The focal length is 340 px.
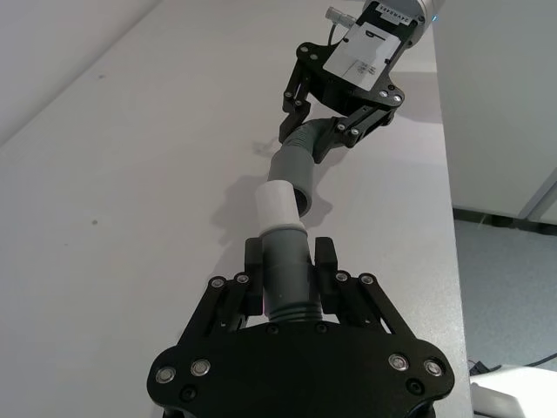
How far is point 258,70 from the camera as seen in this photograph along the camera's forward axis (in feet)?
1.775

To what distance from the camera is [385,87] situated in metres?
0.251

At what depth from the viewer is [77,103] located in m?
0.424

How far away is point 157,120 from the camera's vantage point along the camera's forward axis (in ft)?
1.372

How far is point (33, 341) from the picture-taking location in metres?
0.220

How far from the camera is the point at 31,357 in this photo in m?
0.213

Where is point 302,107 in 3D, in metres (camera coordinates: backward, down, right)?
(-0.270, -0.081, 0.020)

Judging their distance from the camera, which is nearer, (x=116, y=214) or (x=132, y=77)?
(x=116, y=214)

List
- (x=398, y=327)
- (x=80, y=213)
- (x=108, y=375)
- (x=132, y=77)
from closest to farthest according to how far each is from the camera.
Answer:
(x=398, y=327)
(x=108, y=375)
(x=80, y=213)
(x=132, y=77)

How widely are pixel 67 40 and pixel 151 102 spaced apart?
0.178 metres

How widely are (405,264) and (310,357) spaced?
0.725 ft

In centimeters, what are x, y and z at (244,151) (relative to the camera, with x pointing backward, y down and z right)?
(-39.3, -6.8, -3.8)

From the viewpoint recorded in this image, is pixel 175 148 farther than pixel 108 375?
Yes

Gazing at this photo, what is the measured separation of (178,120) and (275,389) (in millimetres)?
389

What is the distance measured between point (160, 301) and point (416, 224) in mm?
240

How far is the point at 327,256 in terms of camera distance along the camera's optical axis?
0.158 m

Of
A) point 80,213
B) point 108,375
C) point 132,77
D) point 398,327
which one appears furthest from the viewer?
point 132,77

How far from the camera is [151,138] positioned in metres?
0.391

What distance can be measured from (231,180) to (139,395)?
21.0cm

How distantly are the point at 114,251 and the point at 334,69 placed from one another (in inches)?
8.83

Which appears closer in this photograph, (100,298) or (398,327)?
(398,327)

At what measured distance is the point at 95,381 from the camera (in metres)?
0.208

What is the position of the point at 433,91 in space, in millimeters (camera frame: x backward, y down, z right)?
(-514, -181, 236)
